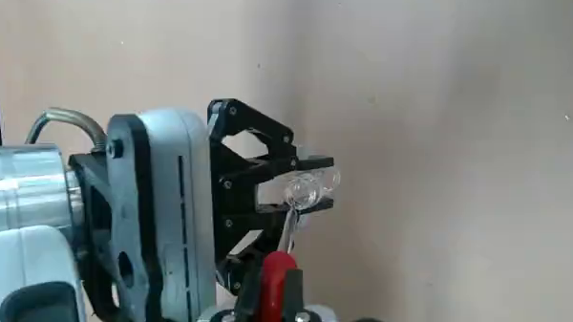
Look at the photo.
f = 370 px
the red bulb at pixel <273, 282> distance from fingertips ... 1.5 centimeters
